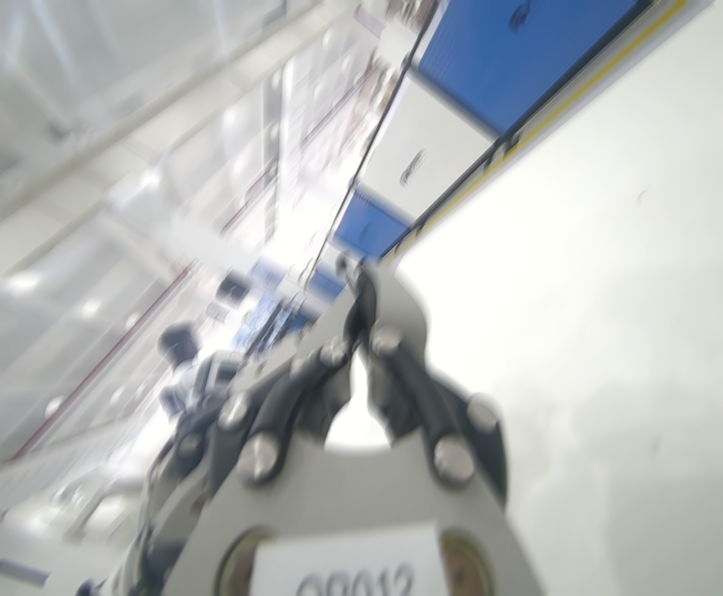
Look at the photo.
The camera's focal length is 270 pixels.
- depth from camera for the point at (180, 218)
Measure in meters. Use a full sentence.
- Relative to the camera, the point at (180, 218) sits at a depth of 5.00 m.
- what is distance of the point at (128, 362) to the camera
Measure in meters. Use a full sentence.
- The camera is separated from the point at (128, 362) by 5.80 m.
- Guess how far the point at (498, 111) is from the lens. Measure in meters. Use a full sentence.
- From the lens, the point at (498, 111) is about 1.92 m away.
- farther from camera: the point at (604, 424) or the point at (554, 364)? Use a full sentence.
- Between the point at (604, 424) and the point at (554, 364), the more distant from the lens is the point at (554, 364).
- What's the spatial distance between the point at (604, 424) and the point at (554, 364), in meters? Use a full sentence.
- As the crow flies, the point at (604, 424) to the point at (554, 364) is 0.05 m.
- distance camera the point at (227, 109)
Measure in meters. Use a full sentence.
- The camera is separated from the point at (227, 109) by 5.27 m.
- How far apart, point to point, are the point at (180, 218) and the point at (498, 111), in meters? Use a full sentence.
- In the real scene, the point at (180, 218) and the point at (498, 111) are separated by 5.60 m, point to point.
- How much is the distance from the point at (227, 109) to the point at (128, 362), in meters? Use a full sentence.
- The real-world distance between the point at (227, 109) and the point at (128, 362) is approximately 6.12 m.
